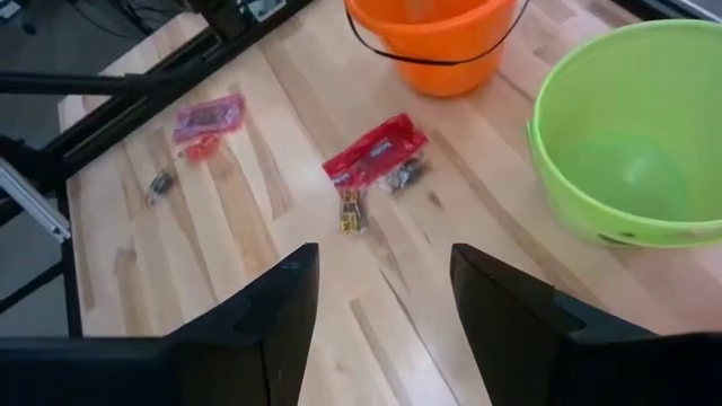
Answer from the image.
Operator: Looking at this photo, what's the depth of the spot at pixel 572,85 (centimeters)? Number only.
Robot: 27.3
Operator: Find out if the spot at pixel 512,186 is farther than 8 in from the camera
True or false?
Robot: true
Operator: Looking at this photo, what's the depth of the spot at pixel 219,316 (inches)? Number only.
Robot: 2.5
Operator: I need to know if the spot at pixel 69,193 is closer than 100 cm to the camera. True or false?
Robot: true
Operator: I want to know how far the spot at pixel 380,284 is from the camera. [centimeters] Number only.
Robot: 35.7
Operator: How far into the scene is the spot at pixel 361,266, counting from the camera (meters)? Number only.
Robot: 0.370
